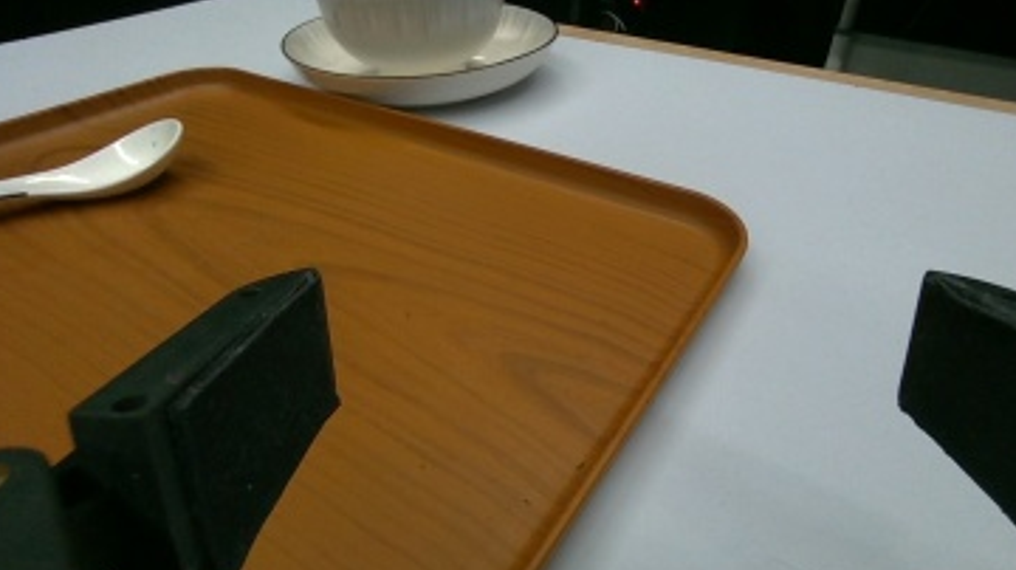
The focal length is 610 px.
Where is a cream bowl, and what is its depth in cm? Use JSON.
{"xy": [410, 4], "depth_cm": 32.9}
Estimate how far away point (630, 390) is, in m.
0.19
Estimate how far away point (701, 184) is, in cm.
29.8
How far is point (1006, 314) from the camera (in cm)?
7.7
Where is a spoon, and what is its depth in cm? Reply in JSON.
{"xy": [128, 162], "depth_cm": 29.1}
